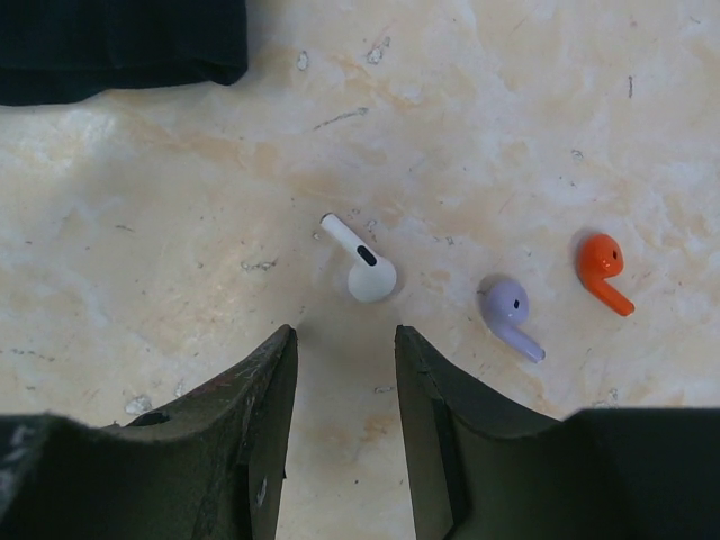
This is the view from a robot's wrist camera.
Distance of pixel (257,406) from the lens? Round it. Tell me briefly.
Looking through the camera, pixel (257,406) is about 9 centimeters away.

How far away does pixel (573,95) sit from the point where this was shot? Round it. Use a full sentence.
The distance between the camera and pixel (573,95) comes out to 15 centimeters.

Say which is nearer to the lens: pixel (569,239) or pixel (81,99). Use a full sentence.
The nearer to the camera, of pixel (569,239) and pixel (81,99), is pixel (81,99).

What's the range from the camera to pixel (461,56)? Round it. Use a full sentence.
Seen from the camera, pixel (461,56) lies at a depth of 15 centimeters.

How far away from the viewer does pixel (433,352) sit? Round it. Tell me briefly.
Pixel (433,352) lies at roughly 12 centimeters from the camera.

how far away is pixel (244,36) from the camera in this shot
Round it. Tell me briefly.
Pixel (244,36) has a depth from the camera of 13 centimeters.

